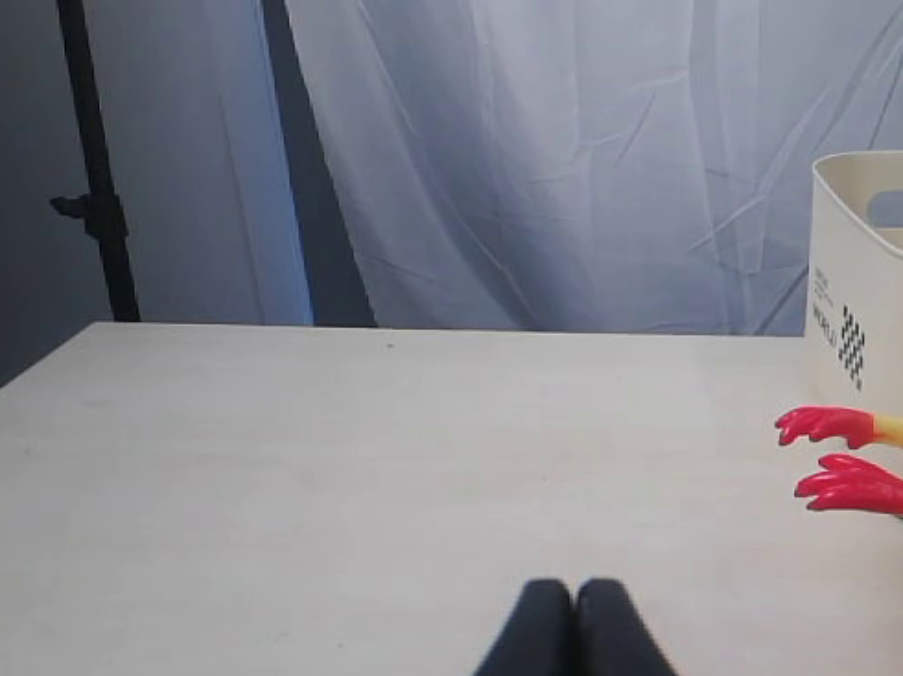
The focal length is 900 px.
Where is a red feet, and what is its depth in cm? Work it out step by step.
Position in the image: (813, 422)
Edge pixels: (776, 424), (874, 429)
Apparent size = √((874 − 776)² + (429 − 424)²) = 98 px
True size ≈ 4.1 cm
Distance from the camera = focal length × true size ÷ apparent size = 900 × 4.1 ÷ 98 = 37.7 cm
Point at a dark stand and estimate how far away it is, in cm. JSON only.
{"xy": [100, 210], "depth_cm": 77.0}
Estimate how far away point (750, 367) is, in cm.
64.2
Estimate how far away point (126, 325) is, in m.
0.718
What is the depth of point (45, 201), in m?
0.943
